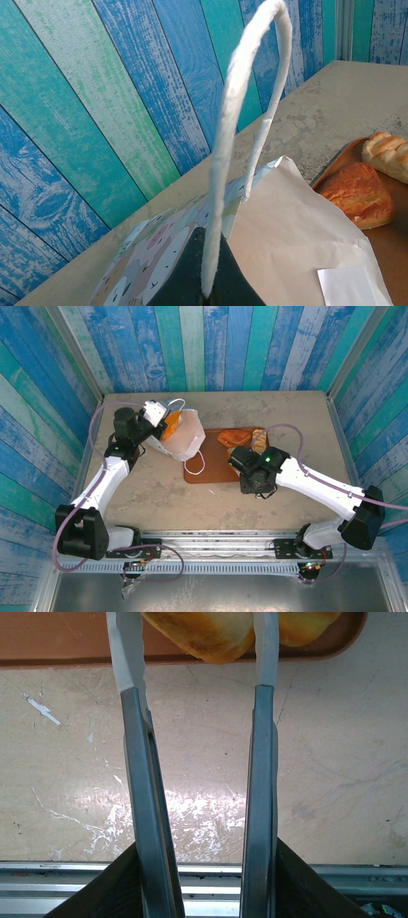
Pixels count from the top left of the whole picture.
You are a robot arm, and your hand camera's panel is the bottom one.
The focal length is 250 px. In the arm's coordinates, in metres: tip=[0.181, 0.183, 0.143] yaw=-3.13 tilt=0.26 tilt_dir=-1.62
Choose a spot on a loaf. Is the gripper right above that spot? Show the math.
Loaf: at (205, 632)
Spot straight below the gripper: (206, 765)
Gap right in the picture: about 0.000 m
Gap up in the picture: about 0.101 m
Picture right, in the arm's axes = (cos(yaw), sin(yaw)) = (cos(-3.13), sin(-3.13)) = (-1.000, -0.012)
Picture up, in the arm's axes = (-sin(yaw), cos(yaw)) = (0.012, -1.000)
Move = gap right * picture right + gap up * picture up = 0.000 * (-1.000, -0.012) + 0.101 * (0.012, -1.000) = (0.001, -0.101) m
New position = tip + move = (0.181, 0.183) + (0.001, -0.101) = (0.182, 0.082) m
Distance to move = sqrt(0.001^2 + (-0.101)^2) = 0.101 m
Lined up (within 0.02 m)? 0.101 >= 0.02, so no
